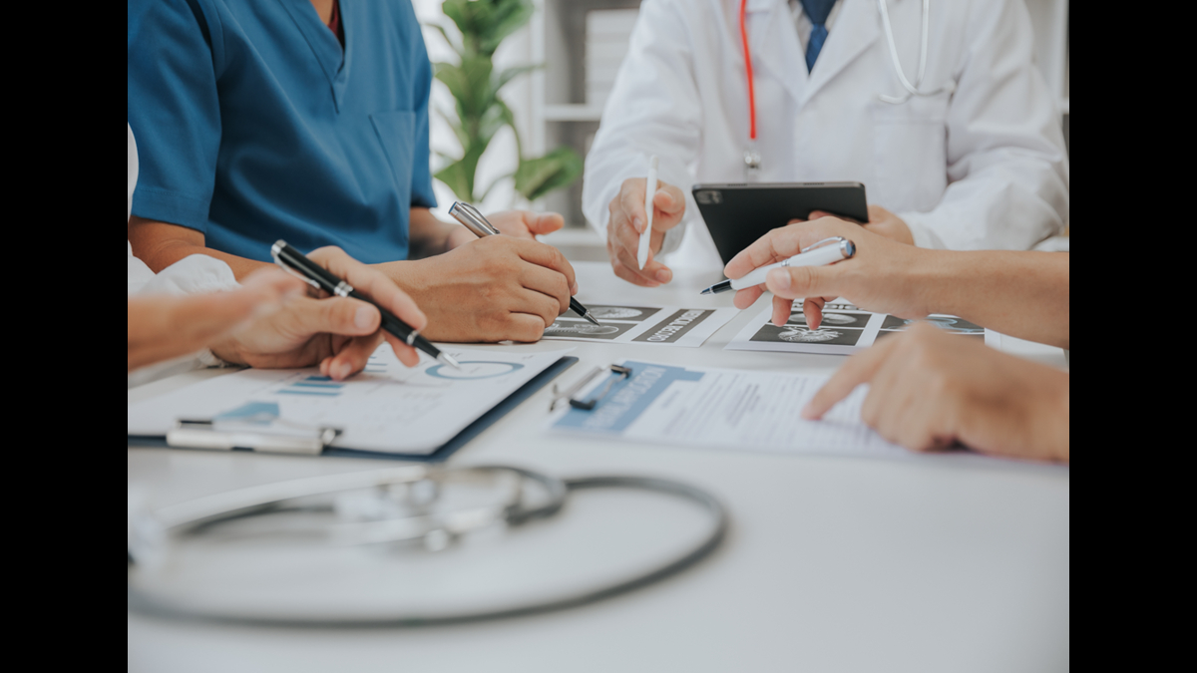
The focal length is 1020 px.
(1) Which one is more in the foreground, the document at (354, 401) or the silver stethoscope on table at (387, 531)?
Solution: Going with the silver stethoscope on table.
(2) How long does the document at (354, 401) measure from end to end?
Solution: I'd say 11.3 in.
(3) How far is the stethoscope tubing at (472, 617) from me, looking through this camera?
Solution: It's roughly 16.1 in from the lens.
